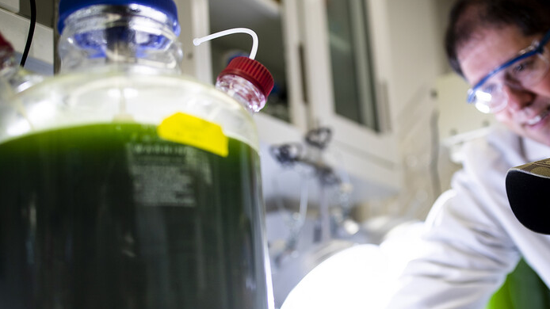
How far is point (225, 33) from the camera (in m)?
0.833
